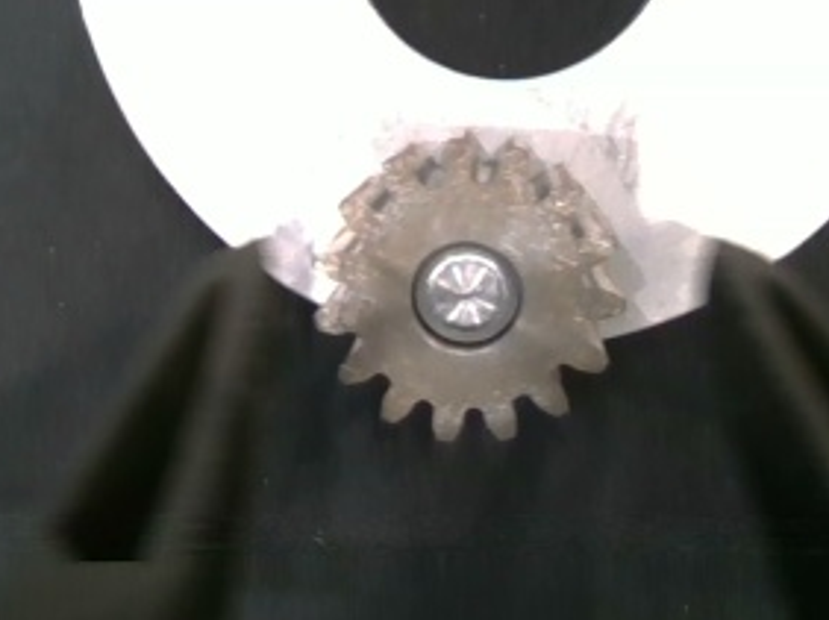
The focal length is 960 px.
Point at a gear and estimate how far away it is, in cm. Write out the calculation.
Pixel: (474, 298)
Endpoints: (432, 408), (520, 146)
Span in pixels = √((520 - 432)² + (408 - 146)²) = 276 px
Actual span ≈ 3.5 cm
Depth = focal length × actual span / span in pixels = 960 × 3.5 / 276 = 12.2 cm
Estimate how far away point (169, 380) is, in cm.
9.8
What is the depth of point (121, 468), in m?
0.09
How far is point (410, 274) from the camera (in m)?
0.12
